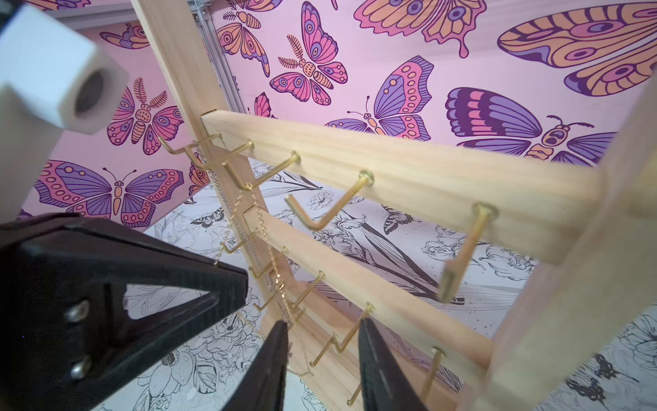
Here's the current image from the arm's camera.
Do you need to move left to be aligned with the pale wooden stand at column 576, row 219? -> No.
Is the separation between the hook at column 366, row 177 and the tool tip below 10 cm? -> Yes.
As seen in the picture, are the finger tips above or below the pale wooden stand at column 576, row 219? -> Below.
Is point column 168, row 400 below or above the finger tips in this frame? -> Below.
